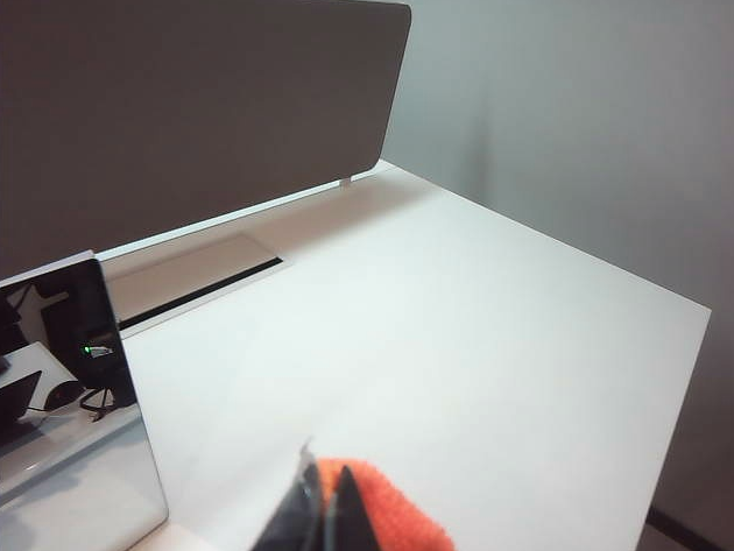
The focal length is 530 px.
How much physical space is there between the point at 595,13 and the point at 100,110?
3.022ft

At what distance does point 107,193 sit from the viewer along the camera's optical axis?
65.7 cm

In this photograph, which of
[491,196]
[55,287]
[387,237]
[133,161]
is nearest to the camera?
[55,287]

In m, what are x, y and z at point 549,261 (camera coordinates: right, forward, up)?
(0.335, 0.967, 0.026)

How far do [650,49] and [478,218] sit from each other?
44.6cm

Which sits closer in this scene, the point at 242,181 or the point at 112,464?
the point at 112,464

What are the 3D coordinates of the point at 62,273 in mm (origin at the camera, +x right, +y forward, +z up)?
(-192, 339, 1)

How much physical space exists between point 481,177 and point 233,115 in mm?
734

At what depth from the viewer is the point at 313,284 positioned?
0.763 metres

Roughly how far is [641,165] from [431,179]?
51.0 centimetres

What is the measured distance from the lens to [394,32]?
946 mm

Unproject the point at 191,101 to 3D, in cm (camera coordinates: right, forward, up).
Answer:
(-22.5, 68.7, 22.3)

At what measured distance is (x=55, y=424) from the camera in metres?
0.349

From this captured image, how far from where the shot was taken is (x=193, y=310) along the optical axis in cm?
66.6

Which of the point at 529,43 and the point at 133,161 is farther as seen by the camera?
the point at 529,43

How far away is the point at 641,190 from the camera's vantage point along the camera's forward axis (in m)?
1.092

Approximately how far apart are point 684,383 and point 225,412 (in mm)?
615

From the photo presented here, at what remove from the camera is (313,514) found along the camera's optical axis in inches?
3.37

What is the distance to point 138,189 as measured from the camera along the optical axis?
68.9cm

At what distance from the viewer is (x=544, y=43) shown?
1111 millimetres

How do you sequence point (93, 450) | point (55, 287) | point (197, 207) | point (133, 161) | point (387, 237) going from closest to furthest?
point (55, 287), point (93, 450), point (133, 161), point (197, 207), point (387, 237)

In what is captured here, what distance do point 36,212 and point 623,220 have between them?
1.070m

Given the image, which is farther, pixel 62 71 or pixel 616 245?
pixel 616 245
